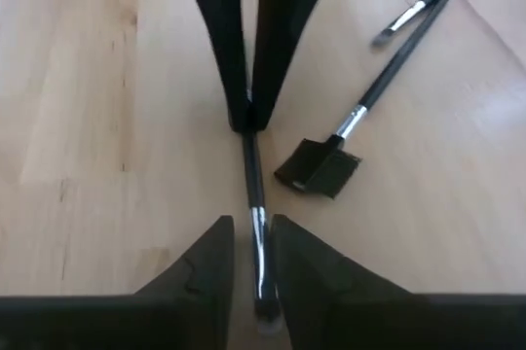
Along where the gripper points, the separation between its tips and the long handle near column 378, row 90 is 2.8 centimeters.
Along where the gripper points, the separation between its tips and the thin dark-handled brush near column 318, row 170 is 0.6 centimeters.
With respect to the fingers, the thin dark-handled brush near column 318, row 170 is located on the right.
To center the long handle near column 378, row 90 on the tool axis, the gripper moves 4.8 centimeters to the right and 4.4 centimeters up.
